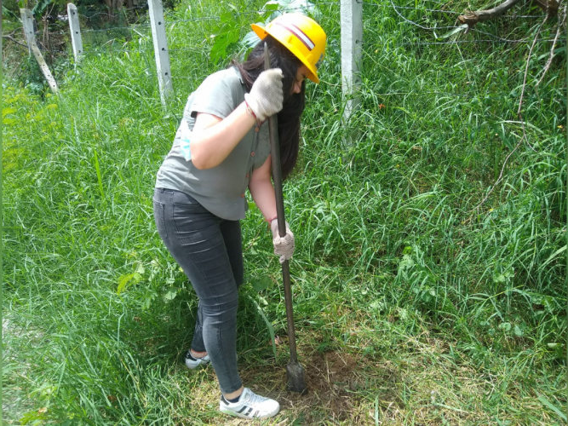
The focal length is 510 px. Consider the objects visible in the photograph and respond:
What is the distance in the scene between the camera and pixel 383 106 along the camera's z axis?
3785 millimetres

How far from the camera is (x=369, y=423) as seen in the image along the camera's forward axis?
2.54 metres

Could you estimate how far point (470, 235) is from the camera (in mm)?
3167

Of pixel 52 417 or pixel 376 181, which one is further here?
pixel 376 181

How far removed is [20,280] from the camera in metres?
3.42

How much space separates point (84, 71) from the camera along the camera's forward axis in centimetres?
650

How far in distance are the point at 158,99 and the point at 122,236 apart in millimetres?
2071

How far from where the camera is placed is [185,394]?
2.67 meters

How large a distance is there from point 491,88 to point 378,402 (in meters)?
2.39

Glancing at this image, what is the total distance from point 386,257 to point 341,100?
1.33m

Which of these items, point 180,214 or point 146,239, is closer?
point 180,214

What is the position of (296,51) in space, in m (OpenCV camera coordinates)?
(0.05, -0.66, 2.07)

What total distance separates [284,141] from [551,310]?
1709 millimetres

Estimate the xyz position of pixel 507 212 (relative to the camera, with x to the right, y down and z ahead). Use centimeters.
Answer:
(136, 0, 310)

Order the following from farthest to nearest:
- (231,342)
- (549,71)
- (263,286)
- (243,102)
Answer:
(549,71) > (263,286) > (231,342) > (243,102)

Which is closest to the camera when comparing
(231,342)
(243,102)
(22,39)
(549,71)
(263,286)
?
(243,102)

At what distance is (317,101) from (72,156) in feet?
7.26

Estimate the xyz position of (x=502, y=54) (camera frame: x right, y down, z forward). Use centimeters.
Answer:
(161, -117, 375)

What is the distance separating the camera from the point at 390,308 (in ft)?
10.1

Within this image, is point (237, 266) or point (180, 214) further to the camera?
point (237, 266)

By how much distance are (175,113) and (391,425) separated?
3.20m

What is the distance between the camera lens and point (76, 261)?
328 centimetres

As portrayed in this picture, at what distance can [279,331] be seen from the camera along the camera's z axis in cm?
309
